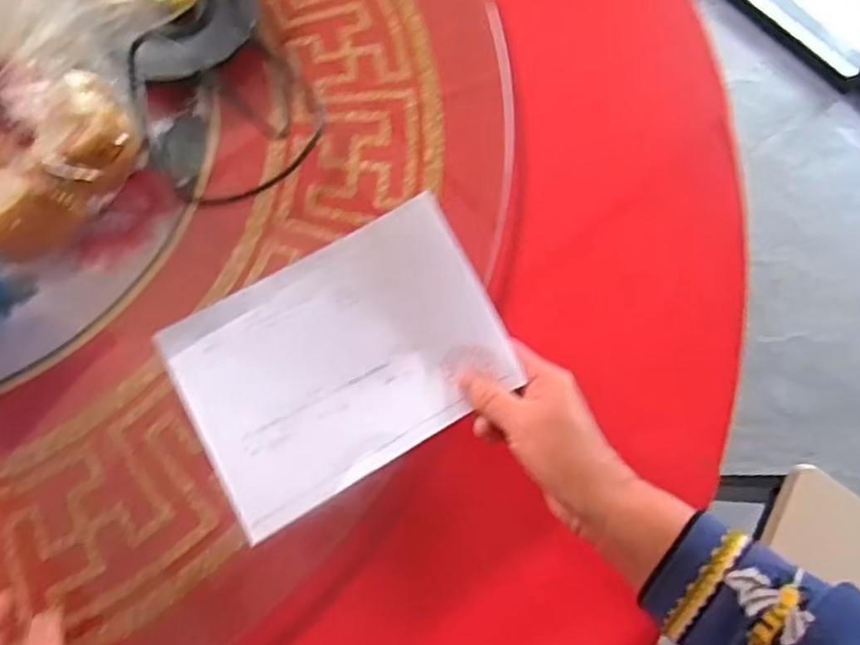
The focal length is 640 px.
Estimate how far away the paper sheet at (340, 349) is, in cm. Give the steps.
Edges: (201, 440), (486, 292)
Physical size ≈ 21.4 cm
Size in the image = sqrt((486 - 201)^2 + (440 - 292)^2) = 321 px
Depth = focal length * physical size / size in the image = 640 * 21.4 / 321 = 42.7 cm
